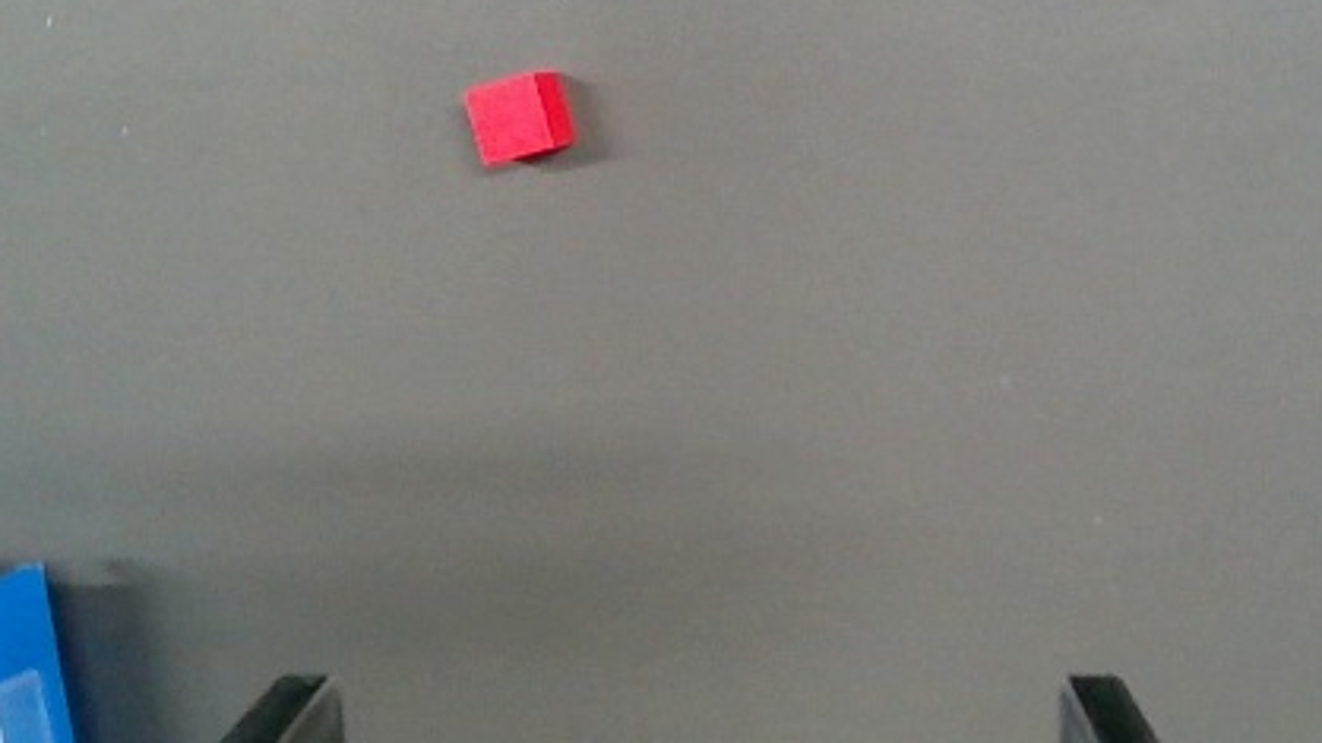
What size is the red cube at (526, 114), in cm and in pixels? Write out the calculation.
Physical size ≈ 4.8 cm
Edge pixels: (472, 128), (567, 105)
Size in the image = √((567 - 472)² + (128 - 105)²) = 98 px
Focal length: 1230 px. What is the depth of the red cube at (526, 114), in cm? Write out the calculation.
Distance = focal length · physical size / size in the image = 1230 · 4.8 / 98 = 60.2 cm
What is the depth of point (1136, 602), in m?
0.618
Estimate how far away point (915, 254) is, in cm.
59.8
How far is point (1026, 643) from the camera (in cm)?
62.5
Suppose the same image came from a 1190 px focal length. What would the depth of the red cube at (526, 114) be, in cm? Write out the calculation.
Distance = focal length · physical size / size in the image = 1190 · 4.8 / 98 = 58.3 cm
